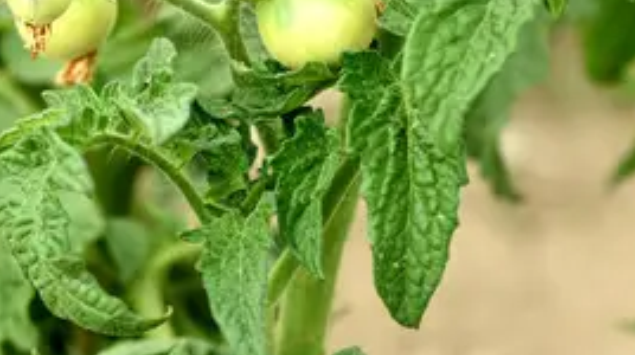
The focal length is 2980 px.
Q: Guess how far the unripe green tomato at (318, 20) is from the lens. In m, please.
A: 0.660 m
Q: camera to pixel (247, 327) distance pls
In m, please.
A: 0.661 m
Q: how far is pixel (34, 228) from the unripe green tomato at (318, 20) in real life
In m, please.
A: 0.078 m
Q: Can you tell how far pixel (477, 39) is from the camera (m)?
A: 0.637 m
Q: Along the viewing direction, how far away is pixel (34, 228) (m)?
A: 0.661 m
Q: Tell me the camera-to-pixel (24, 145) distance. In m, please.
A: 0.669 m
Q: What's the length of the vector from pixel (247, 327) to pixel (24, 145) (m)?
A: 0.065 m
